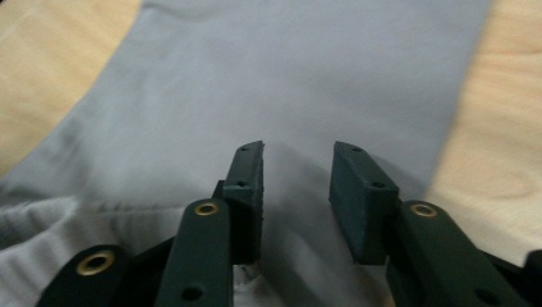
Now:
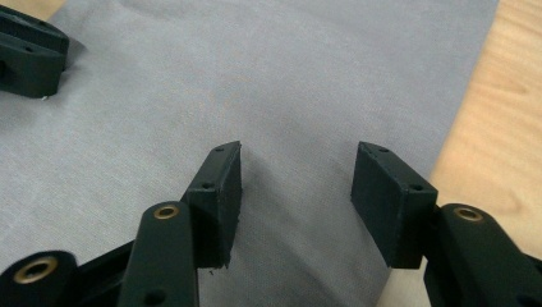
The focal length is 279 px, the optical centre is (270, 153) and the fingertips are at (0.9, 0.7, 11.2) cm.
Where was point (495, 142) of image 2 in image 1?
[501, 120]
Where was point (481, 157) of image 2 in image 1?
[486, 140]
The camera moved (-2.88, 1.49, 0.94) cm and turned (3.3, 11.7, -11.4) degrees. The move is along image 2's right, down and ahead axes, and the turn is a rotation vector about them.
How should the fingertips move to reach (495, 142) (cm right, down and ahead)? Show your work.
Same point in image 1: (501, 120)
Lens distortion: small
Corrected for the turn = (501, 120) rotated by (-3.3, -11.7, 11.4) degrees = (418, 174)
Shift in x = 418 − 495 = -77 px
Pixels from centre = 418 − 270 = 148 px
Depth = (focal length × move right − pixels from centre × move ahead) ÷ shift = (279 × (-2.88) − 148 × 0.94) ÷ (-77) = (-803.52 − 139.12) ÷ (-77) = -942.64 ÷ (-77) = 12.2 cm
Right of the camera ≈ 10.0 cm
Down from the camera ≈ -0.5 cm
From the fingertips = (right, down, depth) − fingertips = (10.0, -0.5, 12.2) − (0.9, 0.7, 11.2) = (9.1, -1.2, 1.0) cm
Would closing now pinch that exact spot? no
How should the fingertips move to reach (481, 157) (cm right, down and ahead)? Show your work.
Same point in image 1: (486, 140)
Lens distortion: small
Corrected for the turn = (486, 140) rotated by (-3.3, -11.7, 11.4) degrees = (404, 189)
Shift in x = 404 − 481 = -77 px
Pixels from centre = 404 − 270 = 134 px
Depth = (focal length × move right − pixels from centre × move ahead) ÷ shift = (279 × (-2.88) − 134 × 0.94) ÷ (-77) = (-803.52 − 125.96) ÷ (-77) = -929.48 ÷ (-77) = 12.1 cm
Right of the camera = (x − centre x) × depth ÷ focal length = (481 − 270) × 12.1 ÷ 279 = 9.2 cm
Down from the camera = (y − centre y) × depth ÷ focal length = (157 − 153) × 12.1 ÷ 279 = 0.2 cm
From the fingertips = (right, down, depth) − fingertips = (9.2, 0.2, 12.1) − (0.9, 0.7, 11.2) = (8.3, -0.5, 0.9) cm
Would closing now pinch that exact spot? no
